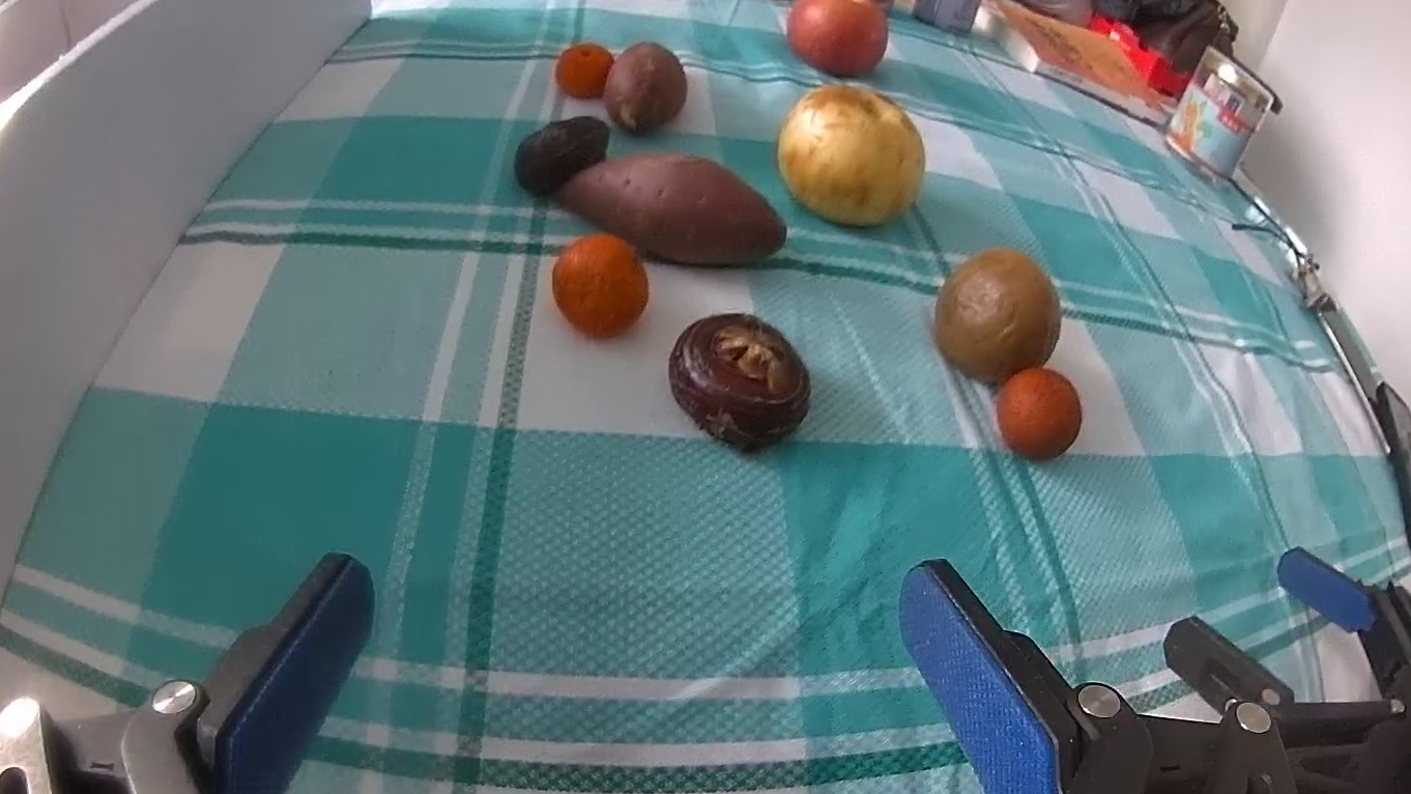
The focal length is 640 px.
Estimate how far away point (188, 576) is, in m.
0.139
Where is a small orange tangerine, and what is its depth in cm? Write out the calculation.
Location: (602, 289)
Endpoints: (565, 249), (636, 320)
Size in the image = sqrt((636 - 565)**2 + (320 - 249)**2) = 100 px
Actual size ~ 3.1 cm
Distance = focal length * actual size / size in the image = 640 * 3.1 / 100 = 19.8 cm
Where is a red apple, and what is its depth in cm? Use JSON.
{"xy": [838, 32], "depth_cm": 34.5}
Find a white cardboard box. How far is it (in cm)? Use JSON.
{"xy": [171, 23], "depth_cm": 17.6}
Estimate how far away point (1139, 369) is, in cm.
23.1
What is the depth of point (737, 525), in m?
0.169
